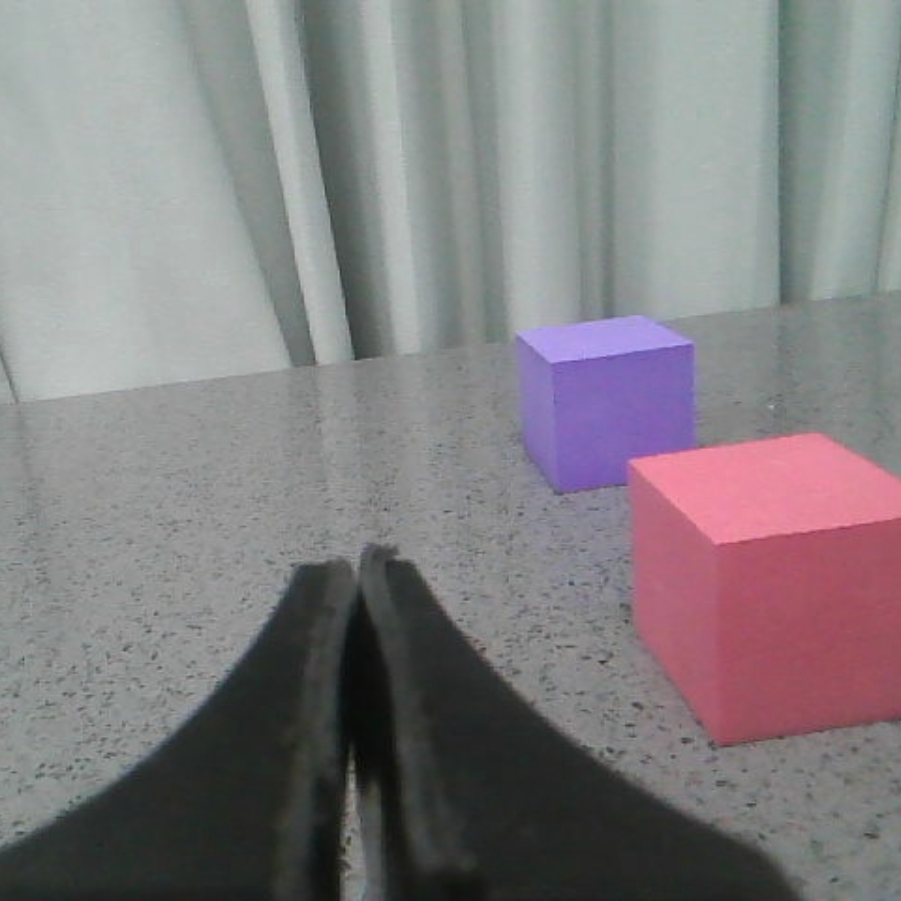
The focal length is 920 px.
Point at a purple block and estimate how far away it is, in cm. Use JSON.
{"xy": [607, 383], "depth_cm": 38.4}
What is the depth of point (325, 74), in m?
0.627
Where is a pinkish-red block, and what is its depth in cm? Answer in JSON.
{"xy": [791, 562], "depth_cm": 22.6}
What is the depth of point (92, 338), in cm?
64.8
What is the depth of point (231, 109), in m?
0.630
